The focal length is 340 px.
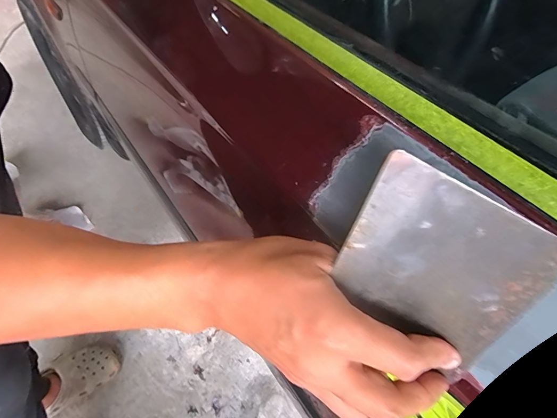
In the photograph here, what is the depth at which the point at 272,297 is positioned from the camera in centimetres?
18.3

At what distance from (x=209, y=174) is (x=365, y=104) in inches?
17.90

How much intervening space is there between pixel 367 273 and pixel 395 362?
0.045m

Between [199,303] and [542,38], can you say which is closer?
[199,303]

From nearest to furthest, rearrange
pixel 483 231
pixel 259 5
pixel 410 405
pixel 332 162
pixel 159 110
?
pixel 483 231 < pixel 410 405 < pixel 332 162 < pixel 259 5 < pixel 159 110

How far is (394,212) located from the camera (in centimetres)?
16.6

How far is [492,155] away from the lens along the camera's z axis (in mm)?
200

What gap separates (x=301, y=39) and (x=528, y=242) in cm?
21.8

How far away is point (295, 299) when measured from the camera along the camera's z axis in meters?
0.177

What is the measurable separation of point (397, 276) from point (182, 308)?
0.125 metres

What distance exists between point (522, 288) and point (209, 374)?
2.976ft

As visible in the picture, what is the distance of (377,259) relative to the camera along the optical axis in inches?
7.10

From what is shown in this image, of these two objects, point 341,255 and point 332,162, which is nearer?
point 341,255

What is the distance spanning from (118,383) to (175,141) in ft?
2.148

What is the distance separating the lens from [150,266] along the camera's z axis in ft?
0.659

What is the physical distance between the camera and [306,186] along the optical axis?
266 millimetres

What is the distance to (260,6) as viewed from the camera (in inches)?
12.06

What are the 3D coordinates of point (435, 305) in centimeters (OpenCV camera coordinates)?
(8.5, 5.2, 18.6)

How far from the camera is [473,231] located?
0.522 ft

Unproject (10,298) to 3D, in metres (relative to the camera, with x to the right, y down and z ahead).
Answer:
(-0.149, 0.050, 0.187)

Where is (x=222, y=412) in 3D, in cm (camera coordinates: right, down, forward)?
(-14.3, 51.8, 86.6)

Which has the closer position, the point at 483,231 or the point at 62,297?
the point at 483,231

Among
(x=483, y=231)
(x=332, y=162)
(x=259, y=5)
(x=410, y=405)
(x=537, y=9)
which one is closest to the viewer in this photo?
(x=483, y=231)
